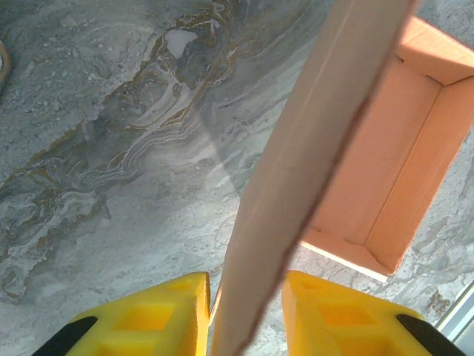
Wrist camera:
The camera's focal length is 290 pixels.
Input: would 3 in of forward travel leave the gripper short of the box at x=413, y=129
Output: yes
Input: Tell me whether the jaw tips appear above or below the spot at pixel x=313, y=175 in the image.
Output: below
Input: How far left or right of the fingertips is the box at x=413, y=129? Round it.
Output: 13 cm to the right
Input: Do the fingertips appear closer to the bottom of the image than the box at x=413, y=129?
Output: yes
